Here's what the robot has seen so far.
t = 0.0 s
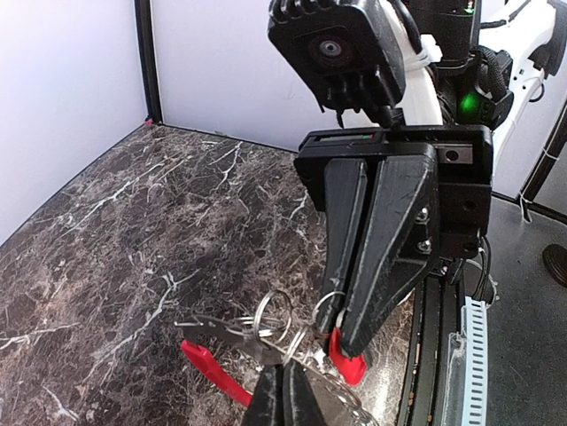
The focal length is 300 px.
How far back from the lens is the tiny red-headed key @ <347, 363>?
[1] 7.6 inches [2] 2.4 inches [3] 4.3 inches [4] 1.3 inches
3
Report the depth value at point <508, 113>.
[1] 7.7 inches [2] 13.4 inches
1
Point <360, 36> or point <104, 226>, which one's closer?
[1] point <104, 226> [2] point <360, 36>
2
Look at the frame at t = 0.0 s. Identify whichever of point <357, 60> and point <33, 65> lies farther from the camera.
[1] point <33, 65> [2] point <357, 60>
1
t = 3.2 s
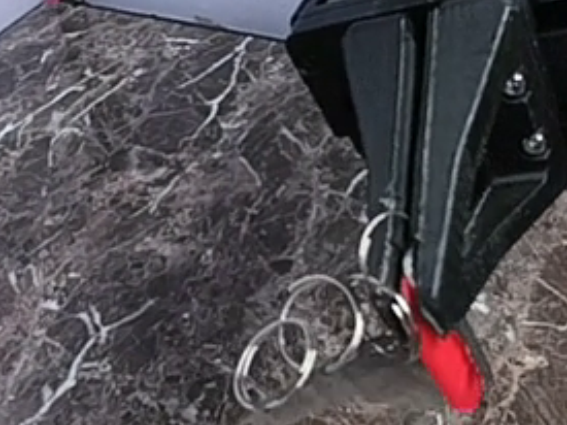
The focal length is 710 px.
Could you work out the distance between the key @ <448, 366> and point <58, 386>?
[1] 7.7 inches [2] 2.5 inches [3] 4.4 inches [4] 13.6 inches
4
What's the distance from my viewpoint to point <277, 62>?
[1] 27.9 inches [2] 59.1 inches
1
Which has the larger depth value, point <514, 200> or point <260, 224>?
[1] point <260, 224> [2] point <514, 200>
1
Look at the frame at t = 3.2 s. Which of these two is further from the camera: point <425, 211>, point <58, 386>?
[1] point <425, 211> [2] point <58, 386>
2
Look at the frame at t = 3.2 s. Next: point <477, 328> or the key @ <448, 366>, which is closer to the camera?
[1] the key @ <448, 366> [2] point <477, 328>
1
